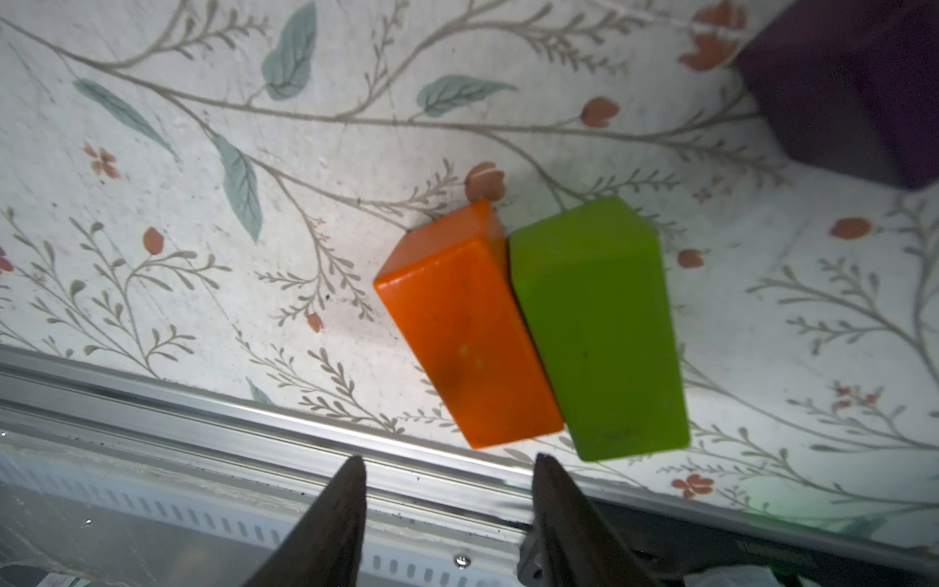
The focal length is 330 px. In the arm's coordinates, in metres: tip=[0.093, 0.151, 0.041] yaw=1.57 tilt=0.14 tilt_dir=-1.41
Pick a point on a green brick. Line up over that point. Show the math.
Green brick: pixel (599, 330)
Spot straight below the gripper: (470, 382)
Gap right in the image ≈ 0.032 m
Gap up in the image ≈ 0.046 m
Image right, in the arm's axes = (cos(yaw), sin(yaw)) = (cos(1.57), sin(1.57)) = (0.001, 1.000)
Image up, in the arm's axes = (-sin(yaw), cos(yaw)) = (-1.000, 0.001)
Move = gap right × image right + gap up × image up = 0.032 × (0.001, 1.000) + 0.046 × (-1.000, 0.001) = (-0.046, 0.032) m
Target = tip + move = (0.093, 0.151) + (-0.046, 0.032) = (0.047, 0.183) m
Distance to move = √((-0.046)² + 0.032²) = 0.056 m
Lined up before moving (within 0.02 m)? 0.056 ≥ 0.02, so no
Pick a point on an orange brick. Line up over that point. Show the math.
Orange brick: pixel (470, 330)
Spot straight below the gripper: (470, 382)
Gap right in the image ≈ 0.003 m
Gap up in the image ≈ 0.043 m
Image right, in the arm's axes = (cos(yaw), sin(yaw)) = (cos(1.57), sin(1.57)) = (0.001, 1.000)
Image up, in the arm's axes = (-sin(yaw), cos(yaw)) = (-1.000, 0.001)
Move = gap right × image right + gap up × image up = 0.003 × (0.001, 1.000) + 0.043 × (-1.000, 0.001) = (-0.043, 0.003) m
Target = tip + move = (0.093, 0.151) + (-0.043, 0.003) = (0.050, 0.154) m
Distance to move = √((-0.043)² + 0.003²) = 0.043 m
Lined up before moving (within 0.02 m)? 0.043 ≥ 0.02, so no
